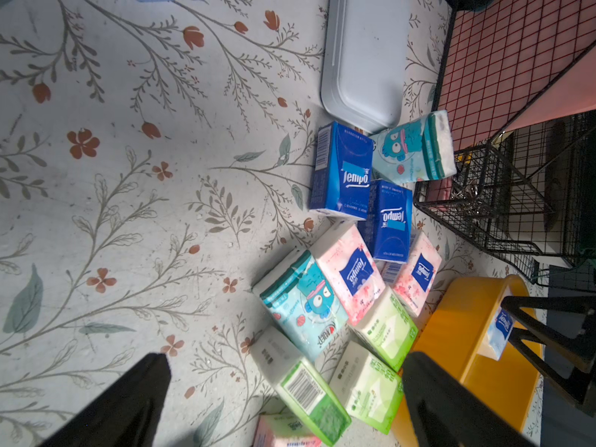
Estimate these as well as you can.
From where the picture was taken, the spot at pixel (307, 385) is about 7 in away.
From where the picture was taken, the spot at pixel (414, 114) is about 13 in away.
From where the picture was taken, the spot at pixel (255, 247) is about 8 in away.
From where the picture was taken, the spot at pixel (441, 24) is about 14 in away.
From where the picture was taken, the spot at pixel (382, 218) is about 10 in away.
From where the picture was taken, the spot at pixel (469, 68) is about 13 in away.
